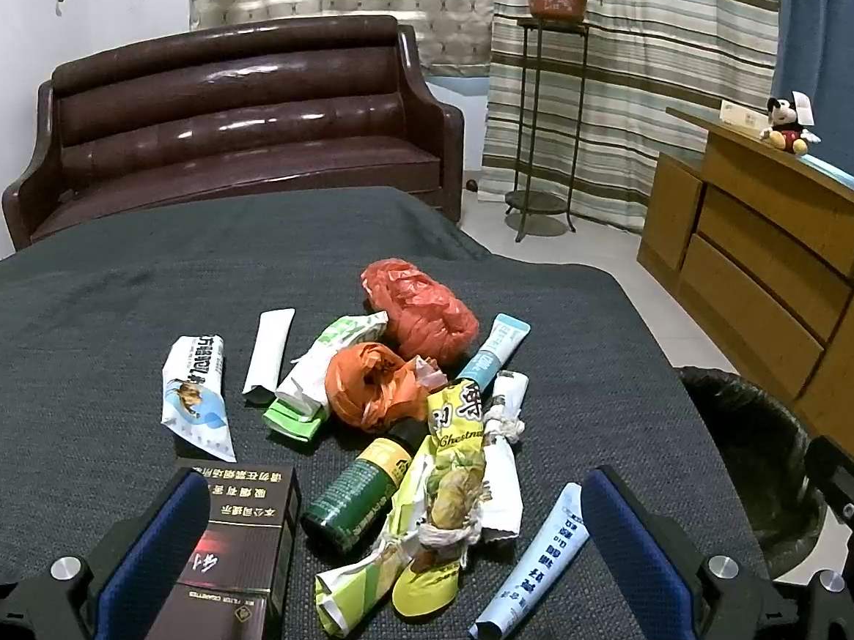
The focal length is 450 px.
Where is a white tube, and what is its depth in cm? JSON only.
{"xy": [263, 373], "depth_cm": 23.9}
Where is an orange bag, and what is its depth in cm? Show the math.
Location: (430, 324)
Opposite edges: (389, 336), (442, 285)
Size in the image = √((442 − 389)² + (336 − 285)²) = 74 px
Physical size ≈ 4.1 cm
Distance from the camera = focal length × physical size / size in the image = 450 × 4.1 / 74 = 24.9 cm
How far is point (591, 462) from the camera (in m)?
0.20
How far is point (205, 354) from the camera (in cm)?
23.8
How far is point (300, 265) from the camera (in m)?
0.36
